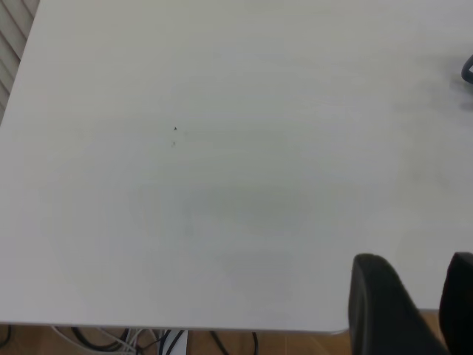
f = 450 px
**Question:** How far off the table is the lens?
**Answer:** 45 cm

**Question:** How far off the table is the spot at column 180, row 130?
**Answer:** 0 cm

